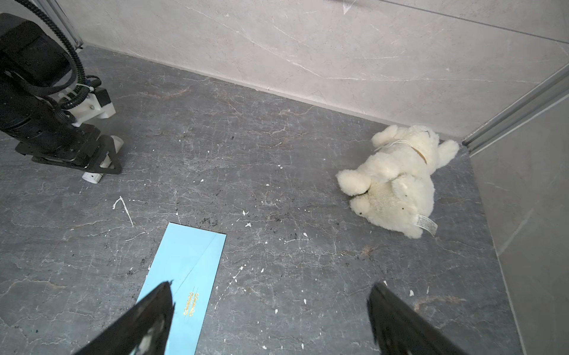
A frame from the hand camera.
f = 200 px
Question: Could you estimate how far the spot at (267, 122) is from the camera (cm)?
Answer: 50.6 cm

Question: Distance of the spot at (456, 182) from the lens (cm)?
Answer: 47.4 cm

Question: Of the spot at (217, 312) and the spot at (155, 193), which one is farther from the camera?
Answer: the spot at (155, 193)

